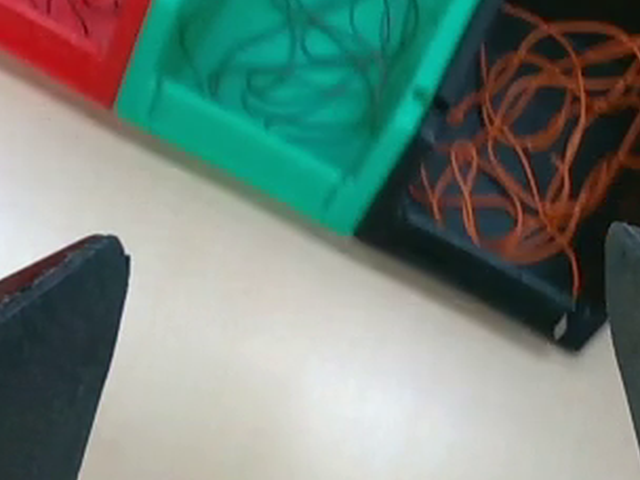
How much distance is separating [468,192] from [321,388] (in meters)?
0.12

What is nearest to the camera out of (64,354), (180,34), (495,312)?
(64,354)

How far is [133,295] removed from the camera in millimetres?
389

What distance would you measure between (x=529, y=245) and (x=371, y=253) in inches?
3.20

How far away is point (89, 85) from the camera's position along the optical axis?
1.232ft

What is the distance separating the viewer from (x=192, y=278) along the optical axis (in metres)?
0.40

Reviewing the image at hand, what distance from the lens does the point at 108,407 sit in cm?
37.9

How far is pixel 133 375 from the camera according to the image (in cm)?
38.3

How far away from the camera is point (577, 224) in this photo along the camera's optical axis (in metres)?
0.42

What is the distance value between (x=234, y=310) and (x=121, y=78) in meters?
0.12

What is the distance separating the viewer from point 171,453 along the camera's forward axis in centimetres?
38.0

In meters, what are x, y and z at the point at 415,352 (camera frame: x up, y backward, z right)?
(-0.053, -0.404, 0.046)

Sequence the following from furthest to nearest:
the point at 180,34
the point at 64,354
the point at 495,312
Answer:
1. the point at 495,312
2. the point at 180,34
3. the point at 64,354

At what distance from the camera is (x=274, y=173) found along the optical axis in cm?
37.2

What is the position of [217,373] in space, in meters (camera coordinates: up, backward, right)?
(-0.059, -0.389, -0.045)

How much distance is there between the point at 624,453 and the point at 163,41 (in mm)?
292

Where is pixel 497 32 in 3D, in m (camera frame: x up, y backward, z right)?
(0.112, -0.437, 0.096)

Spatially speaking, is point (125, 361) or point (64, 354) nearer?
point (64, 354)

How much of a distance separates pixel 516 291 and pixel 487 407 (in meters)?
0.06

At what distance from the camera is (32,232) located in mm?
388

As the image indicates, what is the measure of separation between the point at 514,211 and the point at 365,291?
88 millimetres

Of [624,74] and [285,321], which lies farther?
[624,74]

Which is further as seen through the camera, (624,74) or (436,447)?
(624,74)
